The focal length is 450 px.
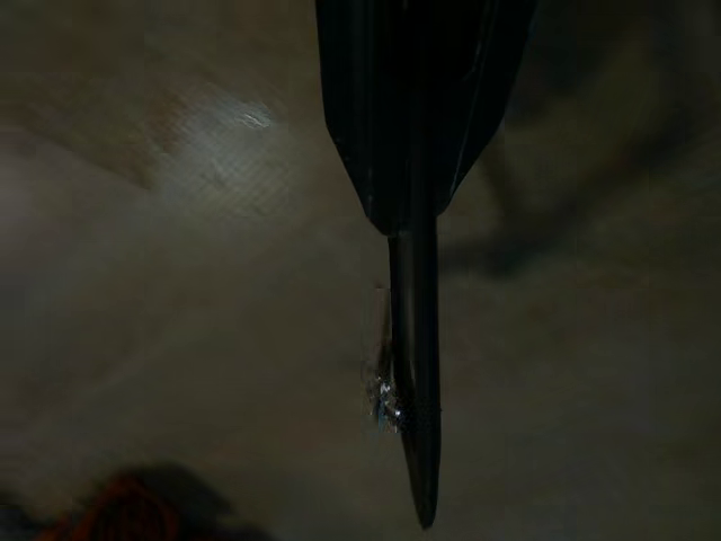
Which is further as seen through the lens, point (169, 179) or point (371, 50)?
point (169, 179)

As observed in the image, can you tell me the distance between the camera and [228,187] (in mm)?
192

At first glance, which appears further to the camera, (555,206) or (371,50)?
(555,206)

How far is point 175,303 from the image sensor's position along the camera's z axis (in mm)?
236

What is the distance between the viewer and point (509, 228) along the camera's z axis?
0.582ft

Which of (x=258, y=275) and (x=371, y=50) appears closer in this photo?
(x=371, y=50)

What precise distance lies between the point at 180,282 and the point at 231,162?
7.5cm

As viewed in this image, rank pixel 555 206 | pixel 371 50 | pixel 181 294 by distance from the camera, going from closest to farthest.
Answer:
pixel 371 50 < pixel 555 206 < pixel 181 294

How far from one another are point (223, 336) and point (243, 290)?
3.6 centimetres

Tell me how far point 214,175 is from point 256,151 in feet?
0.08

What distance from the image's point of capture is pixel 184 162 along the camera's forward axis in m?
0.19

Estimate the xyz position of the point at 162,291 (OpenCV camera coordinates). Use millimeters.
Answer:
(-103, 6, 233)

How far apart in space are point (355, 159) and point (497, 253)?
11.8cm

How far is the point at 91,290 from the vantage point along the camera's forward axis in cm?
24.3

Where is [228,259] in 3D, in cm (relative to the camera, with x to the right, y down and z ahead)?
(-6.3, -1.0, 21.4)

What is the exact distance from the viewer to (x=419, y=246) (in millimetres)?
78

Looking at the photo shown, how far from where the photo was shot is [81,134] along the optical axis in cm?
19.0

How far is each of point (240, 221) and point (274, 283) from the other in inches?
1.34

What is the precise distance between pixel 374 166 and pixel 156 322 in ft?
0.68

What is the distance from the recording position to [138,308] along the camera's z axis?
24.3 cm

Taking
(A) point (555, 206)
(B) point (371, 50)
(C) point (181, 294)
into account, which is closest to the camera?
(B) point (371, 50)

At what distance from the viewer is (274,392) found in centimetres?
25.5

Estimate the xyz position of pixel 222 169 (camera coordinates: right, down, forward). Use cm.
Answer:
(-5.8, -4.7, 18.8)
